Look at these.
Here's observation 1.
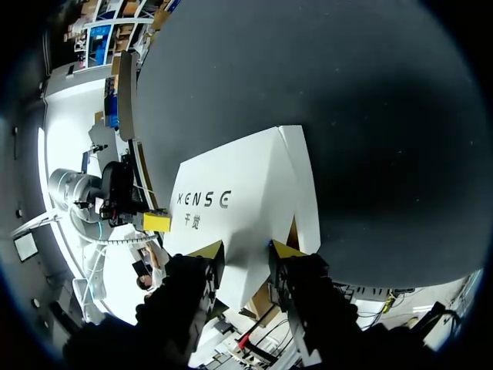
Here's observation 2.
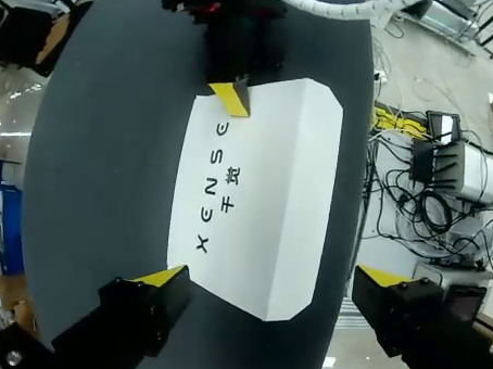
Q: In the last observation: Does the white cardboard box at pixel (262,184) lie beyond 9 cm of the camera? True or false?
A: true
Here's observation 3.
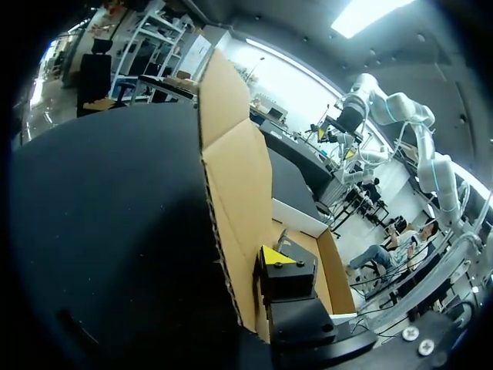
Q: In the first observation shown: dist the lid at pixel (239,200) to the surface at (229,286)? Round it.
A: Estimated: 6 cm.
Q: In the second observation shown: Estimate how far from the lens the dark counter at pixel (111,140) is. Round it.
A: Roughly 31 cm.
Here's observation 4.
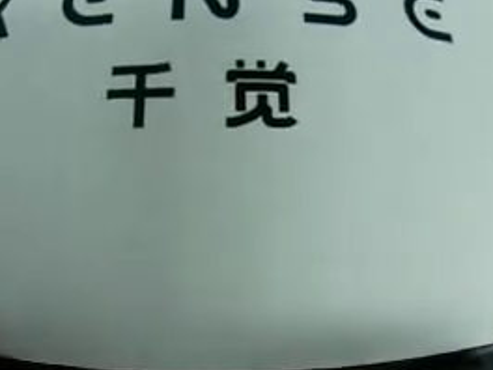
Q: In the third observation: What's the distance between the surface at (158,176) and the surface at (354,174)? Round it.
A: Estimated: 196 cm.
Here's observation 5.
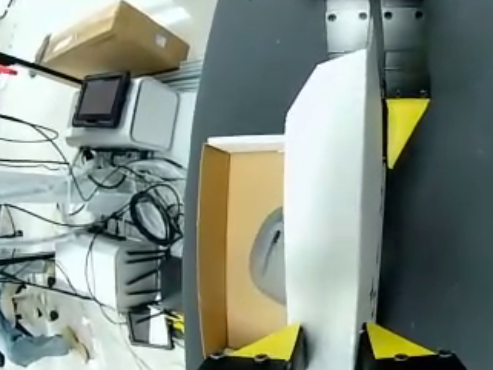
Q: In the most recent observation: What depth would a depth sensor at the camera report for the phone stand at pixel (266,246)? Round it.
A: Roughly 27 cm.
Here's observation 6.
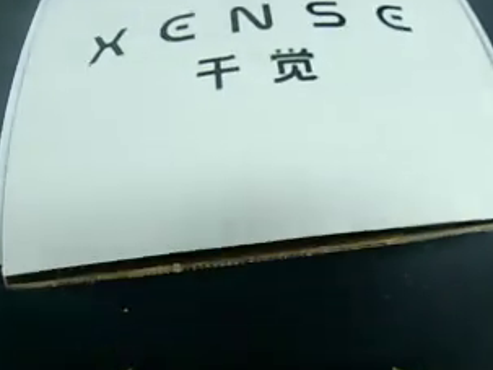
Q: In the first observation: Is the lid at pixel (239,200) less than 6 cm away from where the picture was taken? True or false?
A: false
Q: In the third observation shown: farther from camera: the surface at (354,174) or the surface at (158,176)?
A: Farther: the surface at (354,174)
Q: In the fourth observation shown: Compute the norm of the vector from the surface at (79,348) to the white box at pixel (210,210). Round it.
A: I get 4 cm.
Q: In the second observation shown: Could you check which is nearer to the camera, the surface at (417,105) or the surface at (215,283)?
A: The surface at (215,283) is in front.
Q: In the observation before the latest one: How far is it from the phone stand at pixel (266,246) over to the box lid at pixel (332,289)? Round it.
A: Somewhere around 16 cm.
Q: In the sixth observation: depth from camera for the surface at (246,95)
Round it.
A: About 11 cm.
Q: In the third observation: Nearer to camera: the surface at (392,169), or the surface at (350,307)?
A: The surface at (350,307) is closer.
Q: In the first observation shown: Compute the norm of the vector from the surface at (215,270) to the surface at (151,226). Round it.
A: ~16 cm
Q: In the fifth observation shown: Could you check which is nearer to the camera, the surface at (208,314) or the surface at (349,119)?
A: It's the surface at (349,119).
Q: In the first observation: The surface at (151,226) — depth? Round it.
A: 19 cm, roughly.
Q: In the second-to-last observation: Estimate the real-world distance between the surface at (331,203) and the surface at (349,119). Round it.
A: roughly 3 cm
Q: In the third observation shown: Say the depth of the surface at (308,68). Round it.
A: It's 316 cm away.
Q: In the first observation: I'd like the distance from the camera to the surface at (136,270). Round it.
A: The surface at (136,270) sits about 222 cm away.
